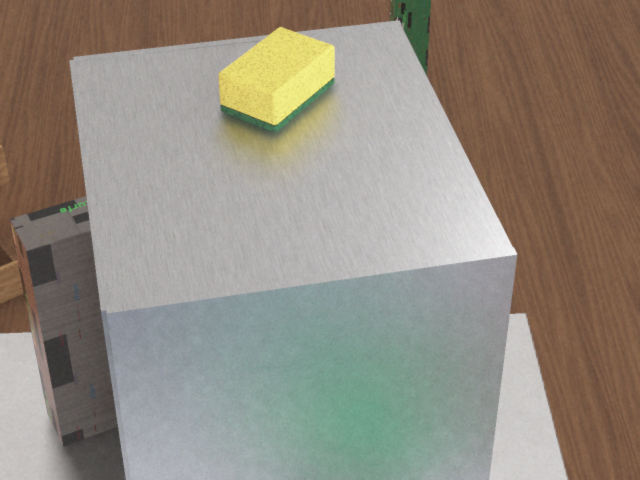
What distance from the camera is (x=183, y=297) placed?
893 mm

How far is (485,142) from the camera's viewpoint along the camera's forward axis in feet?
10.873

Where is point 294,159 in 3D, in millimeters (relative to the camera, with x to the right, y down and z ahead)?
(-20, -62, 1014)

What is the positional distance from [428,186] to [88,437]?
2.040 feet

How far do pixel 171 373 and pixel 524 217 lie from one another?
2238mm

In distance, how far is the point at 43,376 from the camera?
1.409 metres

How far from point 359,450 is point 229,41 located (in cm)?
37.2

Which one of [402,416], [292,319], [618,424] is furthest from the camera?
[618,424]

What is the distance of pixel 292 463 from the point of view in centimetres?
101.9

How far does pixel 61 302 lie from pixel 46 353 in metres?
0.065

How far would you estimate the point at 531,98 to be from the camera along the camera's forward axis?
346.4 centimetres

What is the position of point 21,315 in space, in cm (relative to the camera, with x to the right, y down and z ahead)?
(-64.0, 16.2, 283.3)

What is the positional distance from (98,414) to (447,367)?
565mm

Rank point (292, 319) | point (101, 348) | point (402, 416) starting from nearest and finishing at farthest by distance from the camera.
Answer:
point (292, 319) < point (402, 416) < point (101, 348)

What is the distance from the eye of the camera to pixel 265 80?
1030 millimetres

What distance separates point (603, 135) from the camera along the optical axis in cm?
333.6

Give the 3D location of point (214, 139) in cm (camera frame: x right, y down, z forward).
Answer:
(-8.3, -7.9, 103.4)

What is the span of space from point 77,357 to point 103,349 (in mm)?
28

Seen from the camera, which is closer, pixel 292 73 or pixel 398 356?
pixel 398 356

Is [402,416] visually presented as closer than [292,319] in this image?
No

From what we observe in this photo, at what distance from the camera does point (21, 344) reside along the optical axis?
155.7 cm

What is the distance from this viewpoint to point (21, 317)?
2828 millimetres

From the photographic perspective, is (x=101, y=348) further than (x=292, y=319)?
Yes
